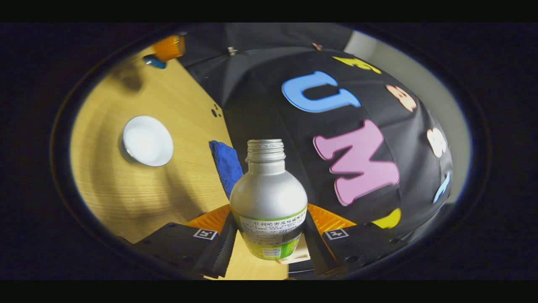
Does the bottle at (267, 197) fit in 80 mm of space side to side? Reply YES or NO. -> YES.
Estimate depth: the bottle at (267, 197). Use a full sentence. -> Measured from the camera, the bottle at (267, 197) is 93 mm away.
